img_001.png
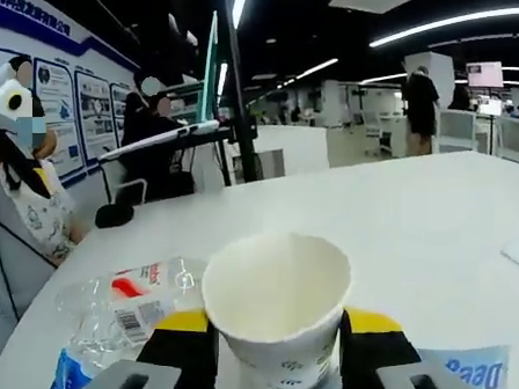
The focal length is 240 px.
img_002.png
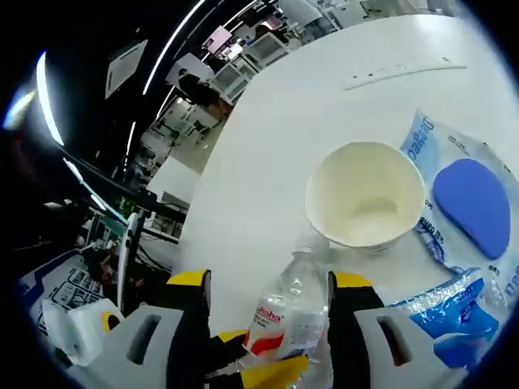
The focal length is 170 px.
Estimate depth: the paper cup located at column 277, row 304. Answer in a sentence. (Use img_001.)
Seen from the camera, the paper cup located at column 277, row 304 lies at a depth of 10.7 cm.
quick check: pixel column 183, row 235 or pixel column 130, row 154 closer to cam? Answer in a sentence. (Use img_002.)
From the camera's viewpoint, the closer of pixel column 183, row 235 and pixel column 130, row 154 is pixel column 183, row 235.
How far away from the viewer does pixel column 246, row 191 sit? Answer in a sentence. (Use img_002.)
Measured from the camera, pixel column 246, row 191 is 30.5 cm away.
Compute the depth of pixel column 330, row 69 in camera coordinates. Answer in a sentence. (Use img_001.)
The depth of pixel column 330, row 69 is 470.4 cm.
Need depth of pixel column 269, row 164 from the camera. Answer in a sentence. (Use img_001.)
In camera coordinates, pixel column 269, row 164 has a depth of 188.2 cm.
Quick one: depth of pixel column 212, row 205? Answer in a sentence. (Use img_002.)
The camera is separated from pixel column 212, row 205 by 37.0 cm.
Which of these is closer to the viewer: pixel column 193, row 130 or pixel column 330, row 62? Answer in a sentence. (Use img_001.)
Comparing how far pixel column 193, row 130 and pixel column 330, row 62 are from the camera, the nearer is pixel column 193, row 130.
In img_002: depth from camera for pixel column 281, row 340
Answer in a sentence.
From where the picture was taken, pixel column 281, row 340 is about 9.0 cm away.
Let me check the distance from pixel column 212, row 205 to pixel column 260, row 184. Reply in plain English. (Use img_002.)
Straight-line distance, pixel column 212, row 205 to pixel column 260, row 184: 14.4 cm.
